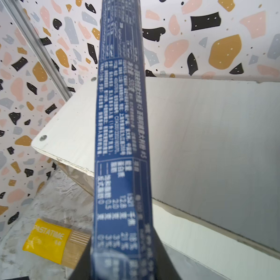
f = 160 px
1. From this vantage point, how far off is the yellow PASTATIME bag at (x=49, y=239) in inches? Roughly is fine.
roughly 18 inches
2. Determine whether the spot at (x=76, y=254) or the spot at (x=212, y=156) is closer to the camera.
the spot at (x=212, y=156)
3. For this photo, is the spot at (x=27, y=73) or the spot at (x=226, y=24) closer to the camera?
the spot at (x=226, y=24)
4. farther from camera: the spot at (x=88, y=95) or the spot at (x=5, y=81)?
the spot at (x=5, y=81)
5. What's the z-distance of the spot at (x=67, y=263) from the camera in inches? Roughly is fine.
roughly 17 inches
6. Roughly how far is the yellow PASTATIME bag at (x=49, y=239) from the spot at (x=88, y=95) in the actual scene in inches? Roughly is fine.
roughly 17 inches
